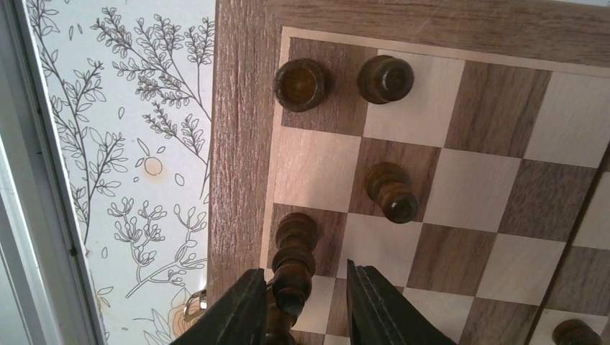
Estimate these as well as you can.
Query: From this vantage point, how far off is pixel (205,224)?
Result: about 15.5 cm
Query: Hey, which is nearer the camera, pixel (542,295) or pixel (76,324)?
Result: pixel (542,295)
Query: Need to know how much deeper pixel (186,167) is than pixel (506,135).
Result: about 3.6 cm
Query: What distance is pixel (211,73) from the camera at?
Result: about 13.4 cm
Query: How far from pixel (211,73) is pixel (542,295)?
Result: about 17.0 cm
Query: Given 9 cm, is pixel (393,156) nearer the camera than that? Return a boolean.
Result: false
